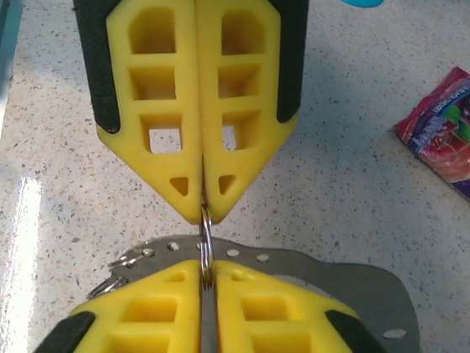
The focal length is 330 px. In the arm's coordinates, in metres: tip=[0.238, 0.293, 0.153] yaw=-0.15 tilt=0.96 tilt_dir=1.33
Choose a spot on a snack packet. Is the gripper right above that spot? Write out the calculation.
Snack packet: pixel (445, 131)
Where the gripper would land: (180, 308)
Error right in the image ~ 0.216 m
Error up in the image ~ 0.132 m
Image right, in the arm's axes = (cos(yaw), sin(yaw)) = (cos(-0.15), sin(-0.15)) = (0.989, -0.149)
Image up, in the arm's axes = (-sin(yaw), cos(yaw)) = (0.149, 0.989)
Move = error right * image right + error up * image up = 0.216 * (0.989, -0.149) + 0.132 * (0.149, 0.989) = (0.233, 0.098) m
Goal = tip + move = (0.238, 0.293) + (0.233, 0.098) = (0.471, 0.391) m
Distance to move = sqrt(0.233**2 + 0.098**2) = 0.253 m
Lined up (within 0.02 m)? 0.253 >= 0.02, so no
